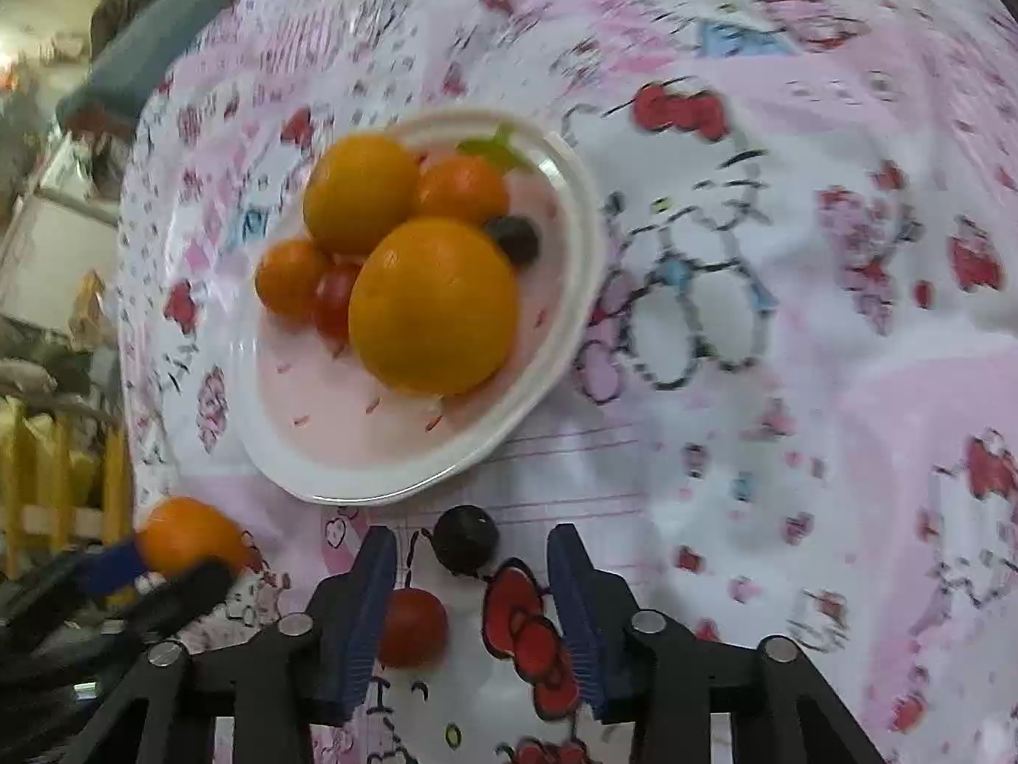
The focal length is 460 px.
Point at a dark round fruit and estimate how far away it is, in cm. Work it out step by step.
Location: (463, 532)
Opposite edges: (441, 515), (488, 562)
Span in pixels = √((488 - 441)² + (562 - 515)²) = 66 px
Physical span ≈ 2.3 cm
Depth = focal length × physical span / span in pixels = 460 × 2.3 / 66 = 16.0 cm
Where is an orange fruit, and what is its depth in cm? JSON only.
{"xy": [435, 299], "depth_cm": 13.7}
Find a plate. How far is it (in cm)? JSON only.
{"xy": [324, 429], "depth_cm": 20.3}
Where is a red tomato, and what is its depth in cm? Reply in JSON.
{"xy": [332, 299], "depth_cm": 19.6}
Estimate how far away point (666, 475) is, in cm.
13.5
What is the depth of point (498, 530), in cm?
16.0
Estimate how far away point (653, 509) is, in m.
0.135
